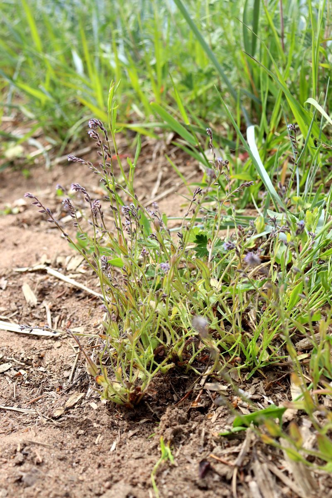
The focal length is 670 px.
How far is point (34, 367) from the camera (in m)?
0.518
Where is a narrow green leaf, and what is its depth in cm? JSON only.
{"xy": [174, 123], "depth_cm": 58.2}
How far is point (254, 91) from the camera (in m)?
0.658
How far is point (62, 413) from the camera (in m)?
0.474
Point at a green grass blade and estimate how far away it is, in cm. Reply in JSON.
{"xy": [254, 154], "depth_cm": 52.6}
